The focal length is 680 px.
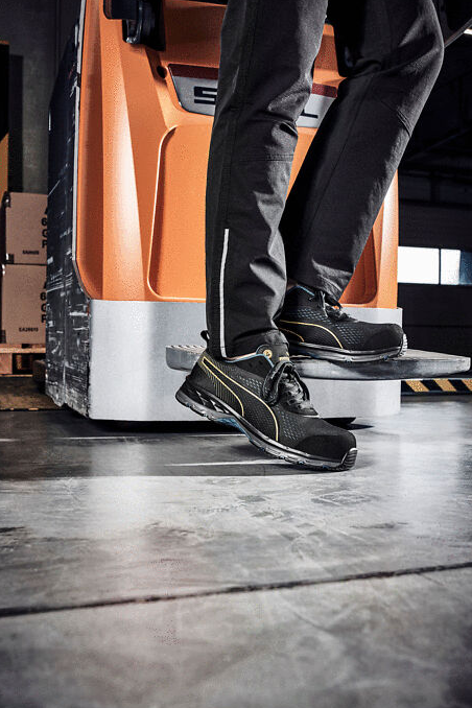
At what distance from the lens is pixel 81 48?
226 centimetres

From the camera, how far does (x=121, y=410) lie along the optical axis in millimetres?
2096

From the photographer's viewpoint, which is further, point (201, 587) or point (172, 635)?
point (201, 587)

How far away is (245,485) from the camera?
1340 mm

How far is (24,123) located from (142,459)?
6330 millimetres

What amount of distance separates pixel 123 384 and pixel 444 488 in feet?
3.57

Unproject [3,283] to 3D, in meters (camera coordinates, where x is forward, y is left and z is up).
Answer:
(5.47, 1.88, 0.57)

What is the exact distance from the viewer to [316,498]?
122 cm

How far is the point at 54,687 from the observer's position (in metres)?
0.54

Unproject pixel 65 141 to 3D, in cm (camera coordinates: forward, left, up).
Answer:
(256, 65, 80)

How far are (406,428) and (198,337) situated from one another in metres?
0.83

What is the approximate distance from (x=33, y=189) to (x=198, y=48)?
5255 millimetres

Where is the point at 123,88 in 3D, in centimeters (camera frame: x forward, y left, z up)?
(211, 35, 82)

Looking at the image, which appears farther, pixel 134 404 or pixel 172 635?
pixel 134 404

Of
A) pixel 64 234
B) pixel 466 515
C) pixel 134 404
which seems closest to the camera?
pixel 466 515

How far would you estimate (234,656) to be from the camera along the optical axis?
598 mm

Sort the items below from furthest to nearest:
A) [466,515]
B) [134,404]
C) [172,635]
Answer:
[134,404], [466,515], [172,635]

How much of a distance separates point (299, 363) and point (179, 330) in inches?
24.6

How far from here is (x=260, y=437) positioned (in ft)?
4.86

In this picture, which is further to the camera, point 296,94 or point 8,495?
point 296,94

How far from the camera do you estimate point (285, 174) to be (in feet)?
4.99

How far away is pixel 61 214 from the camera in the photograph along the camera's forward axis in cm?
265

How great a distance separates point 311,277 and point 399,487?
1.88 feet
